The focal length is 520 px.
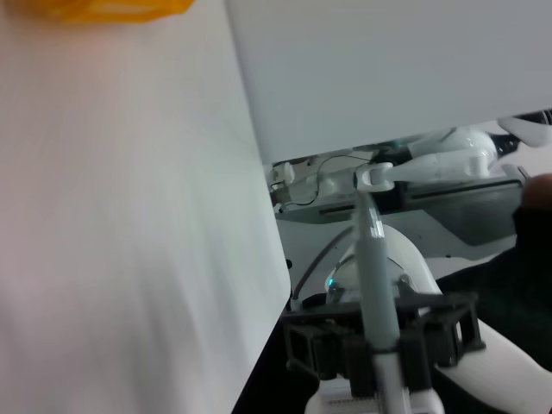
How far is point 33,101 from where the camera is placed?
0.346 metres

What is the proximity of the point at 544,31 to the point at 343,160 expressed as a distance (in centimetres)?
133.1

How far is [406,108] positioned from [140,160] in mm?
403

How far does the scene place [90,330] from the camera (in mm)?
363

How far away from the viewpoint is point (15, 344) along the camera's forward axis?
30.2cm

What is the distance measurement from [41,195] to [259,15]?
48.0 cm

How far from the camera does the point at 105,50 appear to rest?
434mm

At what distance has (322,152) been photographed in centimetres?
76.1

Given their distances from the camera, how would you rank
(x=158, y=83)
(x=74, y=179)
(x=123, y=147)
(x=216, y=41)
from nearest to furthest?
(x=74, y=179) < (x=123, y=147) < (x=158, y=83) < (x=216, y=41)

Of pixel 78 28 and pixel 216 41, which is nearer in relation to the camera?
pixel 78 28

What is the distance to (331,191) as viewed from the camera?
1.866 metres

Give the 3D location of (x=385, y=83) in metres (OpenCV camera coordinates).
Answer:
(0.155, -0.169, 0.708)

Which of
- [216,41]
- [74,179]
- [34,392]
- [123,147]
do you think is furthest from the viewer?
[216,41]

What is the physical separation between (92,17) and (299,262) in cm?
185.3

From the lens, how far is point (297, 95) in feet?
2.439

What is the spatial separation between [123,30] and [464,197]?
1.702 meters

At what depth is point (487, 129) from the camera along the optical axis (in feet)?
6.670

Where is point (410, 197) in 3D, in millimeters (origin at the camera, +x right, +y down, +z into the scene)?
(526, -46, 1976)

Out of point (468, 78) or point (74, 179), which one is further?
point (468, 78)

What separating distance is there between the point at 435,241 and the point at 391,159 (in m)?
0.357

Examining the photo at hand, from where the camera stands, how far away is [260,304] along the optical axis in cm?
67.0

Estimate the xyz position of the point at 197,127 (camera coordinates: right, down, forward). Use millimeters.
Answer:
(-79, -90, 576)
